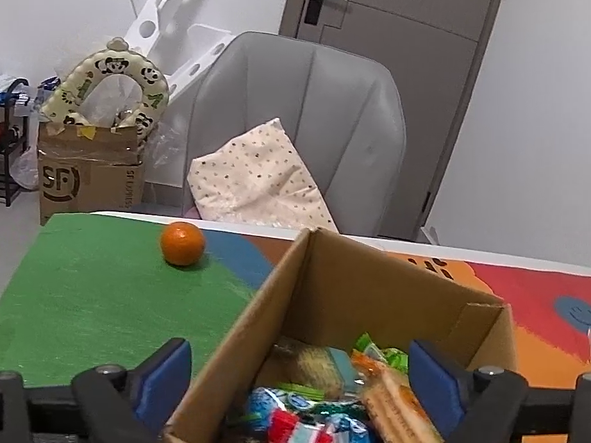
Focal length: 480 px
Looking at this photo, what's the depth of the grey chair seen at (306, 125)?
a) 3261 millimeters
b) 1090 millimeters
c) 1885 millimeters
b) 1090 millimeters
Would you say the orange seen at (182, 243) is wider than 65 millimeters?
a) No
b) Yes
a) No
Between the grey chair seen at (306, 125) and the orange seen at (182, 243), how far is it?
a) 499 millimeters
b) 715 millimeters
b) 715 millimeters
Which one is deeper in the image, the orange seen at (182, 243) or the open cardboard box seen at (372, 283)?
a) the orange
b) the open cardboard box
a) the orange
